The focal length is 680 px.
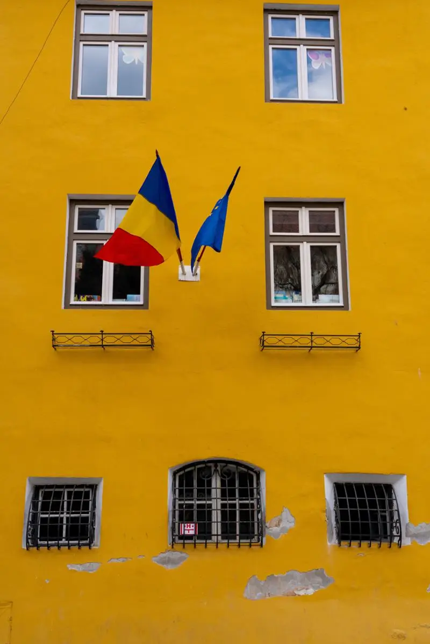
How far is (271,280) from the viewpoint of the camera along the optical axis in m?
9.05

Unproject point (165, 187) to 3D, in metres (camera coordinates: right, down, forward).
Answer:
(-0.56, -1.53, 7.73)

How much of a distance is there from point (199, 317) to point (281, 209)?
1932 mm

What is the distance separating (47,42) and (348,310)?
564 centimetres

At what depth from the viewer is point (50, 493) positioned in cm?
838

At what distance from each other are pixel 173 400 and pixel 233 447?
3.13ft

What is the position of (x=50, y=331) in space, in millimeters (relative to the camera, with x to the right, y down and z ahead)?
(-2093, 127, 8672)

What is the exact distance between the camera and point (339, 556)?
817 cm

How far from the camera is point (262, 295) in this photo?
888cm

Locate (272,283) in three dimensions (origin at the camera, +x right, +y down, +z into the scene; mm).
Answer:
(769, -519, 9055)

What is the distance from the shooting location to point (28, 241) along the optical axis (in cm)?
894

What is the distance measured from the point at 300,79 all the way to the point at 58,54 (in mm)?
3445

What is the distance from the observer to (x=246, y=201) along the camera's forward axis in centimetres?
914

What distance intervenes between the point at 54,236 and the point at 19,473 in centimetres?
307

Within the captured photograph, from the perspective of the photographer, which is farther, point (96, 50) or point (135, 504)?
point (96, 50)

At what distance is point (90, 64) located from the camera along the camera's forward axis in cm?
971

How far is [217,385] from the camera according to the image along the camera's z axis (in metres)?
8.58

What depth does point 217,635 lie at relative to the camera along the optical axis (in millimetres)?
7906

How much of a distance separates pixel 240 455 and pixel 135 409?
4.65ft
